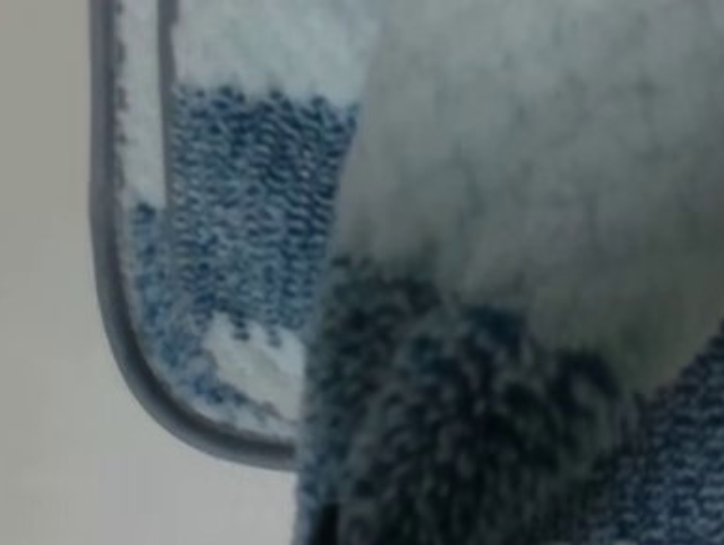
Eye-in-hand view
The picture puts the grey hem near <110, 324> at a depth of 9 in.
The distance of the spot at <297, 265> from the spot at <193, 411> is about 2 in.
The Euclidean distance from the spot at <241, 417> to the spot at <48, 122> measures 3 in.
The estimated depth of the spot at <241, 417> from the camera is 9 in.
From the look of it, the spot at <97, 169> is 9 in from the camera.
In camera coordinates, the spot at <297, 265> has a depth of 8 in.
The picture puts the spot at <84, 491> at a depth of 10 in.
